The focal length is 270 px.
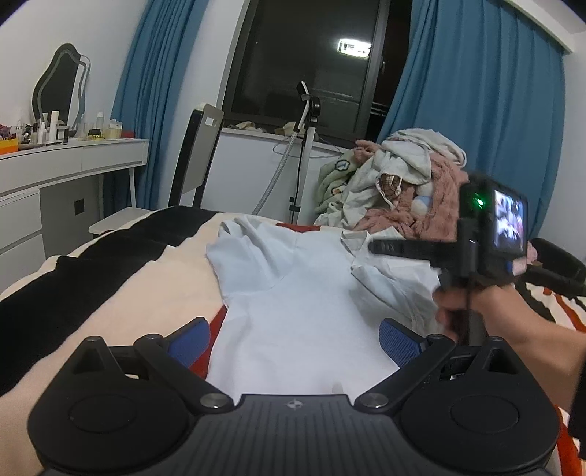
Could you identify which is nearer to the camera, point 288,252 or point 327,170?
point 288,252

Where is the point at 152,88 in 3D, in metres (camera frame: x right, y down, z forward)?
(-0.906, -1.056, 1.298)

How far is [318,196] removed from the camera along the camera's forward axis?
57.08 inches

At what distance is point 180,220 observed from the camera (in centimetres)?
48.0

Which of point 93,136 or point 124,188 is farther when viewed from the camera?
point 124,188

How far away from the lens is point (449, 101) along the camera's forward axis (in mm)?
1296

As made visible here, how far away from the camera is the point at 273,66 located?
4.791 ft

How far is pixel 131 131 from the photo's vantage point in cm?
138.9

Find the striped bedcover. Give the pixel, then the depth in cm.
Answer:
(91, 293), 24.0 cm

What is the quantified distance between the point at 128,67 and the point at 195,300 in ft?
6.14

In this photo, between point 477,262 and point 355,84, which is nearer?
point 477,262

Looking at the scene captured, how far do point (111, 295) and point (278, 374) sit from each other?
0.661ft

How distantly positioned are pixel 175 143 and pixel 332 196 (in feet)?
3.57

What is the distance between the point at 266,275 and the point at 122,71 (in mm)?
1904

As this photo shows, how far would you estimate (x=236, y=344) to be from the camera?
250 millimetres

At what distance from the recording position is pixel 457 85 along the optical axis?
4.089 ft

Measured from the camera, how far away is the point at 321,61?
4.708 ft

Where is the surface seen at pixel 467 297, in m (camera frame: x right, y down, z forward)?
(0.156, 0.037, 0.215)
